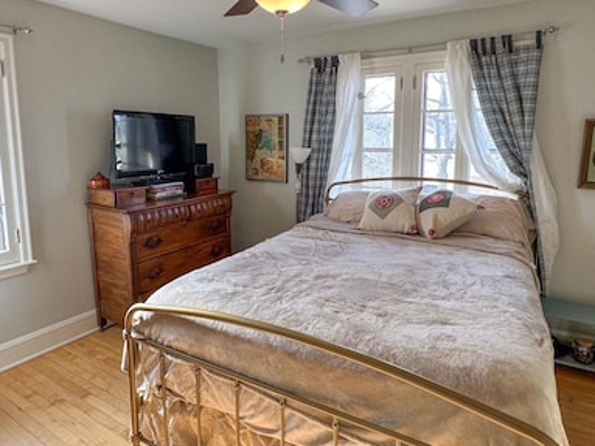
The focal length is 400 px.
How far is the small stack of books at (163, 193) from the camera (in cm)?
326.4
